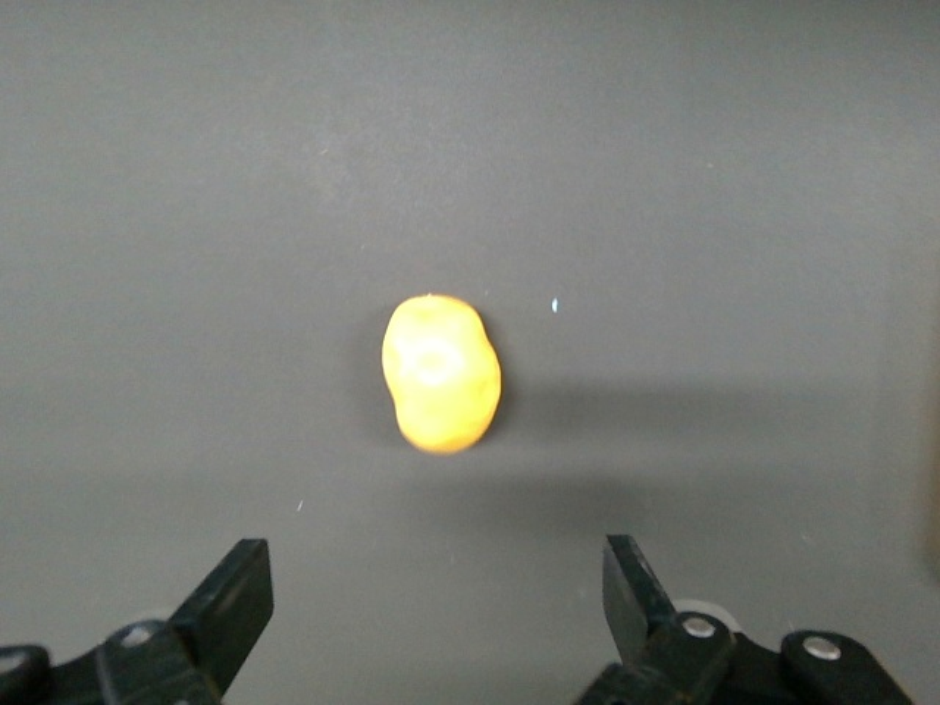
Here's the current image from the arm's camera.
How far does the TCP still need to travel forward to reach the level of the lumpy yellow-tan potato at (438, 356), in metres? Tell me briefly.
About 0.161 metres along the axis.

My hand camera: how far up or down to the lumpy yellow-tan potato at (438, 356) from my aim, in metres? Tell me briefly.
0.050 metres up in the tool frame.

Looking at the image, how far left or right of the fingertips is the lumpy yellow-tan potato at (438, 356), in metres? Tell me briefly.
Close to 0.010 metres to the left.

